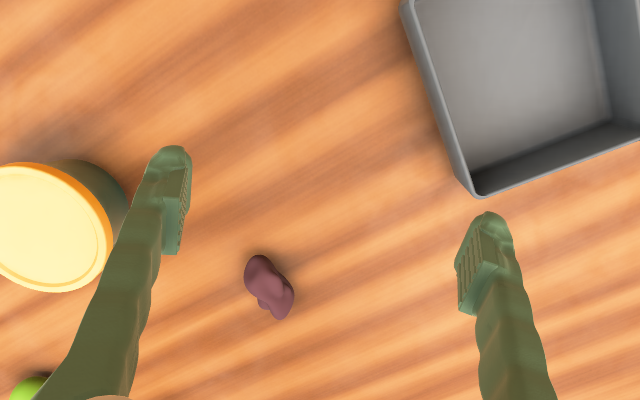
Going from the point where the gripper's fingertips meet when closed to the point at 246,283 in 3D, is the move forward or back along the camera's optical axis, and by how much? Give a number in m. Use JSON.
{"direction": "forward", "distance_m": 0.110}

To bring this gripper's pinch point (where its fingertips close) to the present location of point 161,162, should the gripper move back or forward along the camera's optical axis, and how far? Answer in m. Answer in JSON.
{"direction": "back", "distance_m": 0.024}

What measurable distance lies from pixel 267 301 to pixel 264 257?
0.034m

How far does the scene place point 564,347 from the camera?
1.097 feet

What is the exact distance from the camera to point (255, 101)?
0.265m

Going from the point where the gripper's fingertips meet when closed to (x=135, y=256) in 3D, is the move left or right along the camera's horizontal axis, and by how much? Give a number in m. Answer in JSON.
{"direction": "left", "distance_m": 0.055}

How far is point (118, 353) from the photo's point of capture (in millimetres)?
80

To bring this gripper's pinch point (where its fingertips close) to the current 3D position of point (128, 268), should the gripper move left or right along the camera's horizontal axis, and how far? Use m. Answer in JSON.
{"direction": "left", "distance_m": 0.055}

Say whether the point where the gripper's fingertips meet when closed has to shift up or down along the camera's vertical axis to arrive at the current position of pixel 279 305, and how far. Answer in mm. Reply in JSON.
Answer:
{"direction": "down", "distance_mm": 79}

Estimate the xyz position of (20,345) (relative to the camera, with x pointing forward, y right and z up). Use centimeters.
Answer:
(35.5, -27.8, -13.5)

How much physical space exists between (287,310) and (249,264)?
0.051 meters

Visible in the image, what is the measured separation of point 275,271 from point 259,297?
2.5 cm

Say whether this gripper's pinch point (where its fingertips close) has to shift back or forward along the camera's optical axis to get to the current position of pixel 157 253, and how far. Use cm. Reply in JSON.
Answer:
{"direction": "back", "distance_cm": 5.5}

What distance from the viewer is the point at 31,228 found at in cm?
25.0

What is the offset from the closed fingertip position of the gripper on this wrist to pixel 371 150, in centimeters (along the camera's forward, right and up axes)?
(9.8, 3.2, 4.0)

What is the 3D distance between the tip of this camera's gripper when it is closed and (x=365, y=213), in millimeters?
121

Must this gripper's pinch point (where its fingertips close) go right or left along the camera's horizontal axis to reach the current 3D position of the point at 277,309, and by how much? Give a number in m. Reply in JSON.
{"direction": "left", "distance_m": 0.038}

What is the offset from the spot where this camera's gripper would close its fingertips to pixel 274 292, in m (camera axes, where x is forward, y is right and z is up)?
(0.118, -0.039, -0.067)

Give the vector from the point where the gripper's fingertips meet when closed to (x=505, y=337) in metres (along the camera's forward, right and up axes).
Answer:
(-0.067, 0.049, -0.035)

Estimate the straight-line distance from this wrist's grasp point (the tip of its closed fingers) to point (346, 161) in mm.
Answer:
108
